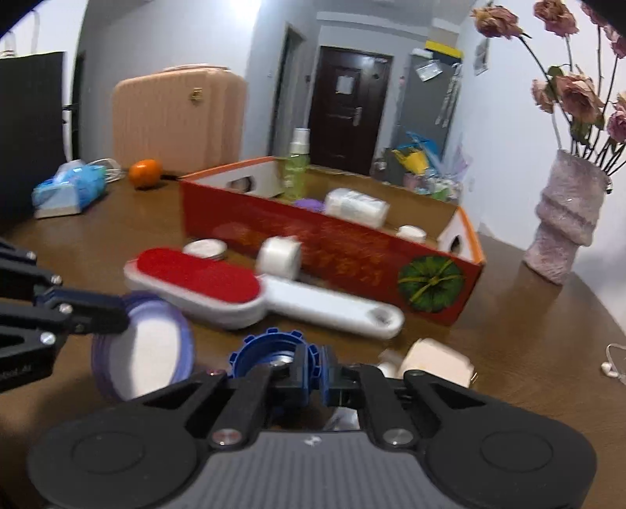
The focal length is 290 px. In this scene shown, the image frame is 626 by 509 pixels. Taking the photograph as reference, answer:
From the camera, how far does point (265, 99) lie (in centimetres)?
279.9

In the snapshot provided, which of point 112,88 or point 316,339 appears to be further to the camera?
point 112,88

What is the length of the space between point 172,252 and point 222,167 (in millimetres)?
175

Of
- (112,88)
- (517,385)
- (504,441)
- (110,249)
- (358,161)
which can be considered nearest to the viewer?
(504,441)

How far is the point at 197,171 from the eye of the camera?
0.511 meters

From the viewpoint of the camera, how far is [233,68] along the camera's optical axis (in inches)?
84.37

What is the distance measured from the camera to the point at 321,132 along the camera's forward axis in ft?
14.129

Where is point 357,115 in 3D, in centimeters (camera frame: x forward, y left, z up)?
(404.7, -68.1, 259.9)

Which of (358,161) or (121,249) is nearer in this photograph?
(121,249)

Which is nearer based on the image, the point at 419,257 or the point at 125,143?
the point at 419,257

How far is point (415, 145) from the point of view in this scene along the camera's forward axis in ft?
7.778

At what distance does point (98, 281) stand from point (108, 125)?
395.5 centimetres

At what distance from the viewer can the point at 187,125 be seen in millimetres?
464

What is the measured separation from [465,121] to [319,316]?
7.983 ft

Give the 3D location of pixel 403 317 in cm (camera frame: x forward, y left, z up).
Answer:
(26.0, -8.3, -3.4)

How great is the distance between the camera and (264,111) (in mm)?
2892

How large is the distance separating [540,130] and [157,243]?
1.308m

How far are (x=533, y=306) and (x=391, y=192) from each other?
277mm

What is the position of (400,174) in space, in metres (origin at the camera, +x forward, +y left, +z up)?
(2.740, -0.885, 1.082)

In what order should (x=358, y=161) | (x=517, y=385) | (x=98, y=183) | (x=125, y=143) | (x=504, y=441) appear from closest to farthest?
(x=504, y=441)
(x=517, y=385)
(x=98, y=183)
(x=125, y=143)
(x=358, y=161)

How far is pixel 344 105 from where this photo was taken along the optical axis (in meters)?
3.999

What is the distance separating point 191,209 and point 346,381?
279 mm

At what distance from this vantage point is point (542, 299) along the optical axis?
0.345 metres
